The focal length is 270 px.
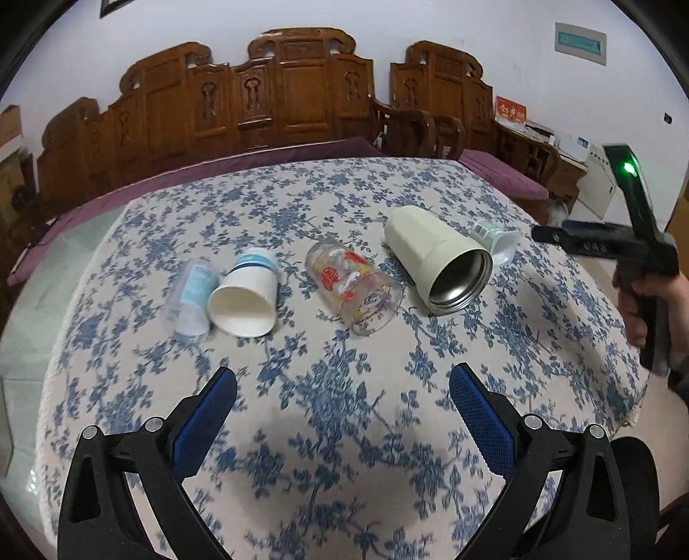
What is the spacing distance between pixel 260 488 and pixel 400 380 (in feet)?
0.53

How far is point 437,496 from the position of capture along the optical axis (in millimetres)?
162

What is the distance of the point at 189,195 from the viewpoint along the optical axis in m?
0.51

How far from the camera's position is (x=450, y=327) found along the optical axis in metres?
0.28

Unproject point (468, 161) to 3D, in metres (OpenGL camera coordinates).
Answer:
(0.573, 0.606, -1.012)

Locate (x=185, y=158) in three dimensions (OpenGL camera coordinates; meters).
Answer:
(-0.779, 0.661, -1.004)

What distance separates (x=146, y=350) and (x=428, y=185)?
2.031 feet

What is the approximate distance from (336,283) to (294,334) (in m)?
0.07

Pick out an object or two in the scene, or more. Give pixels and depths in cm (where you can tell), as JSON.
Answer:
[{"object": "small green-labelled cup", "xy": [495, 239], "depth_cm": 33.0}, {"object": "plain white wall", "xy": [516, 26]}, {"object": "carved wooden sofa", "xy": [297, 90], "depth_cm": 97.7}, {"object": "printed glass", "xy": [355, 290]}, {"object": "paper cup", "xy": [245, 299], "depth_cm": 23.9}, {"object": "clear plastic cup", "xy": [191, 297]}]

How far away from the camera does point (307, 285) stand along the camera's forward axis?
32.3cm

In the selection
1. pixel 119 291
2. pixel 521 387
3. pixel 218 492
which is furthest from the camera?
pixel 119 291

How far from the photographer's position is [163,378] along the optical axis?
8.74 inches

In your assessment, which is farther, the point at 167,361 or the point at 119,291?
the point at 119,291

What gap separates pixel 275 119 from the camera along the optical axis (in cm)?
103.7

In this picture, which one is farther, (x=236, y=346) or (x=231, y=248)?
(x=231, y=248)

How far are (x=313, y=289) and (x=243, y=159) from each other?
95.3 centimetres

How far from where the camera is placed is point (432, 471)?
178mm

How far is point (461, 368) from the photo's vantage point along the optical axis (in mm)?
104
